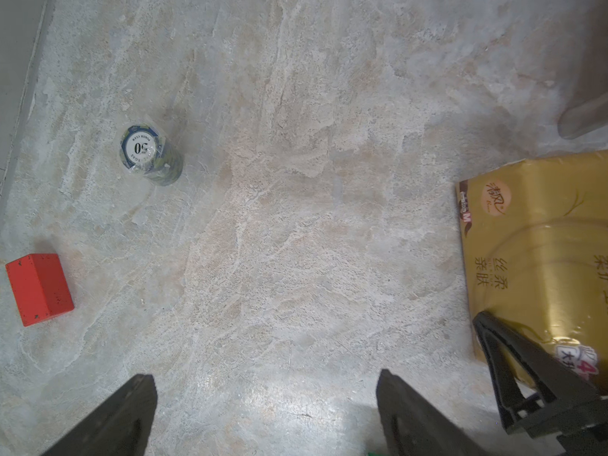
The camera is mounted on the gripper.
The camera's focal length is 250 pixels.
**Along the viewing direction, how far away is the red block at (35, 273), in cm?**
Close to 23.3 cm.

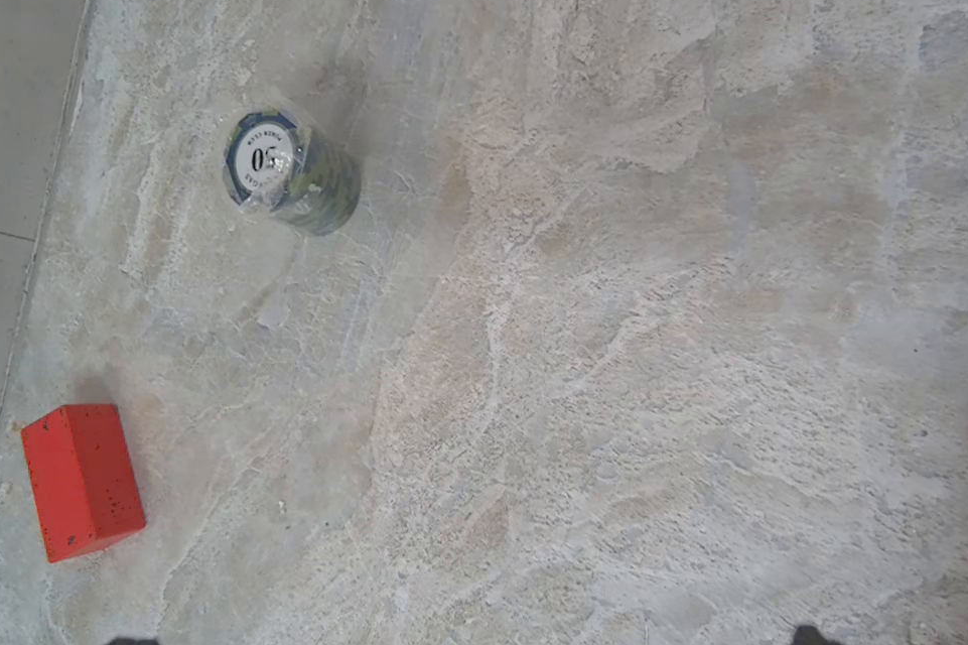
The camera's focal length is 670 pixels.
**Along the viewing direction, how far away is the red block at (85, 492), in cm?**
Close to 28.6 cm.

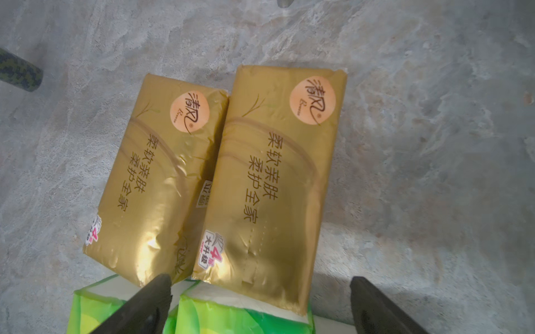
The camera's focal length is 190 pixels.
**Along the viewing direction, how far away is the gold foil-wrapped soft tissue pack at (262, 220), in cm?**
Close to 12.3 cm.

